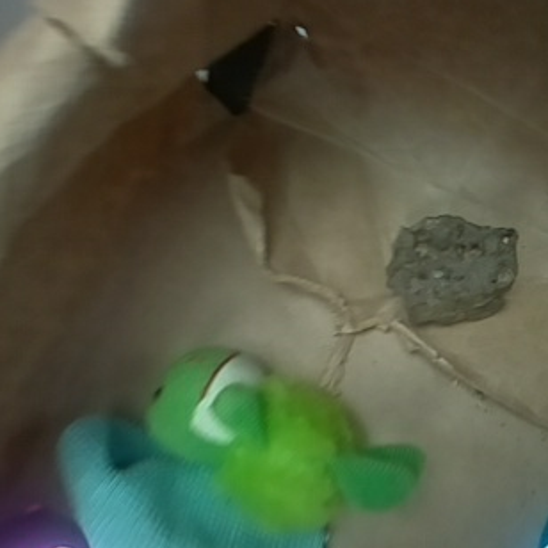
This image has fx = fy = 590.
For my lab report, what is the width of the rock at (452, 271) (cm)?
4.0 cm.
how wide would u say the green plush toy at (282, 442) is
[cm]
4.0 cm.
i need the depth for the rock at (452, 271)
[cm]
18.0 cm.
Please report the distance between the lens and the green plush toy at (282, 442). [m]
0.159 m.
